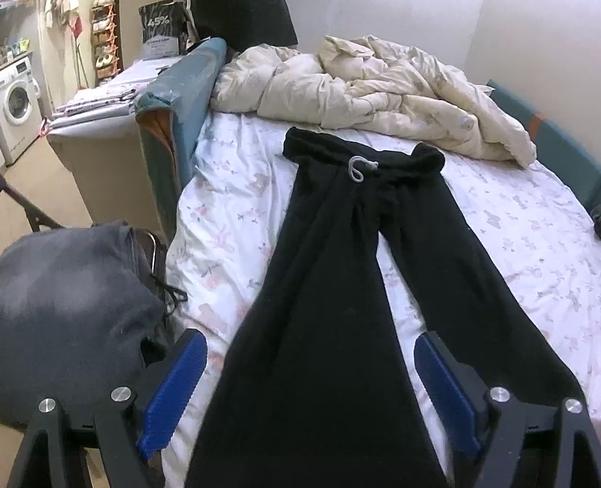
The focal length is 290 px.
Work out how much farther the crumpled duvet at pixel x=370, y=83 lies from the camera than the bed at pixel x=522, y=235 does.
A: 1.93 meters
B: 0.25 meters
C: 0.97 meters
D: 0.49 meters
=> B
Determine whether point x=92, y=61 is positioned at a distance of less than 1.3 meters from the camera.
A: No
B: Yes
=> A
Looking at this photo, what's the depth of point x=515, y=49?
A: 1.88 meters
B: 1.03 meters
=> B
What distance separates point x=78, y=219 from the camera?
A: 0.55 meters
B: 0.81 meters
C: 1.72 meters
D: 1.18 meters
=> D
